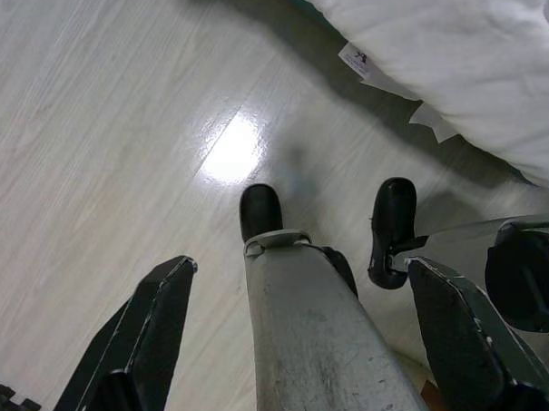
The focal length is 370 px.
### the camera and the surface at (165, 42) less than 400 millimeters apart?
no

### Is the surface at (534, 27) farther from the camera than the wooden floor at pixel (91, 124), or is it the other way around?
the wooden floor at pixel (91, 124)

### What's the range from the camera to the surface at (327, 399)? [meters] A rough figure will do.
0.13 meters

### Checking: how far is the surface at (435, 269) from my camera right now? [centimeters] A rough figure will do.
10 centimeters

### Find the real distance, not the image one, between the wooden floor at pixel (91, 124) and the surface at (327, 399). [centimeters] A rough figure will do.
63 centimeters

